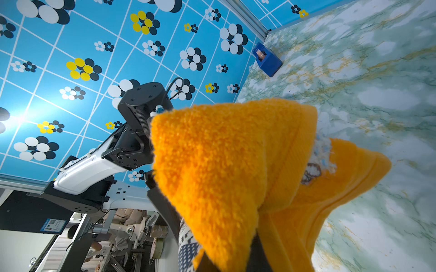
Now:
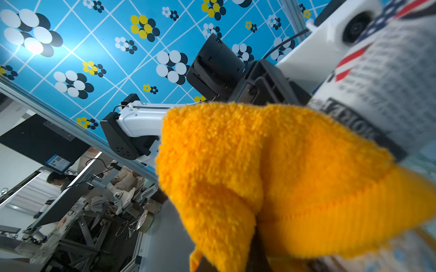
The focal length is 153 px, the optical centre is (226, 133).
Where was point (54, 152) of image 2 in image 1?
[45, 218]
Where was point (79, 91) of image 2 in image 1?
[45, 153]
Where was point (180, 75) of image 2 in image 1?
hidden
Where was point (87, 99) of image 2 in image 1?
[56, 157]
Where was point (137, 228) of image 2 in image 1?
[151, 256]
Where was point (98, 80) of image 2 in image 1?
[60, 136]
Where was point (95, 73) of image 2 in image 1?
[53, 130]
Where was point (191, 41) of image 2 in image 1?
[136, 65]
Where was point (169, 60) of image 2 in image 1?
[122, 91]
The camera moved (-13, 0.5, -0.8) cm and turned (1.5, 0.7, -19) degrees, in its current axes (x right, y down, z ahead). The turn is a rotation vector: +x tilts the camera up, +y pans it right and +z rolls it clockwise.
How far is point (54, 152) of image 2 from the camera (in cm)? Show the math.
In image 1: (45, 218)
Lens distortion: small, but non-square pixels can throw off triangulation
Depth: about 70.3 cm
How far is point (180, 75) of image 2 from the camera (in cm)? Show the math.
In image 1: hidden, so can't triangulate
Depth: about 68.6 cm
